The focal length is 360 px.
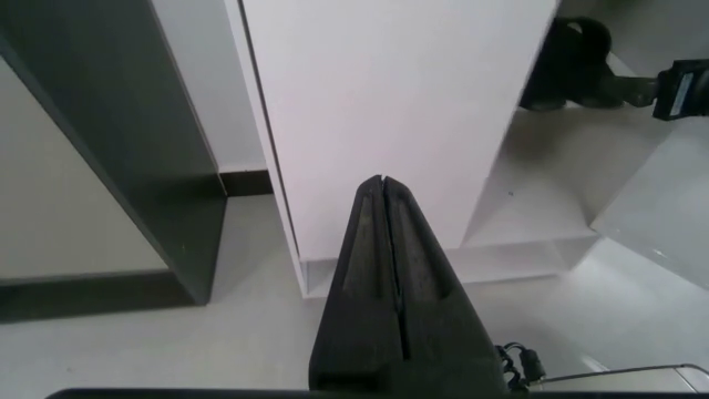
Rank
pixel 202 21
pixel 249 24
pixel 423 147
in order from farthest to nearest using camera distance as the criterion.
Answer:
pixel 202 21 → pixel 423 147 → pixel 249 24

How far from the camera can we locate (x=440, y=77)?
0.317m

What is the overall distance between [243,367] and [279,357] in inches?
2.24

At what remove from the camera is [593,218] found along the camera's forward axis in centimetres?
54.3

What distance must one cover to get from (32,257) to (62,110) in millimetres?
268

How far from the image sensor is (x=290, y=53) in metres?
0.290

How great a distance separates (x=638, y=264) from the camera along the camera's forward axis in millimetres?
669

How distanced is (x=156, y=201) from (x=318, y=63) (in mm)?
305

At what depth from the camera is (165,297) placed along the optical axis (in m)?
0.597

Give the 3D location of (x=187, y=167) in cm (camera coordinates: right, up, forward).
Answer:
(-26.3, 5.8, 57.7)

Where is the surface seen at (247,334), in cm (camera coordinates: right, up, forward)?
(-17.1, -21.1, 58.9)

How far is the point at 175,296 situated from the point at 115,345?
0.378 feet

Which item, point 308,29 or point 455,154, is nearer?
point 308,29

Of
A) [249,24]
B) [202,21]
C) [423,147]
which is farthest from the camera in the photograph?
[202,21]

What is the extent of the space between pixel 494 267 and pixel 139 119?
587mm

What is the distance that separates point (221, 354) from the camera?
1.868 ft

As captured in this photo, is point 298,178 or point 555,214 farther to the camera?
point 555,214

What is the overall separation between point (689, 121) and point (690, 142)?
2.5 cm

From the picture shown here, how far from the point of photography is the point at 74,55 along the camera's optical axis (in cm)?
33.4

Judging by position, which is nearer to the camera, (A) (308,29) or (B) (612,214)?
(A) (308,29)

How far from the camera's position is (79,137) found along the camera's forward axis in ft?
1.098

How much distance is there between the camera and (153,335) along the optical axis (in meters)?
0.585

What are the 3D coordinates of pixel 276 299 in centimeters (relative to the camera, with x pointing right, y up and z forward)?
(-13.2, -16.5, 62.5)
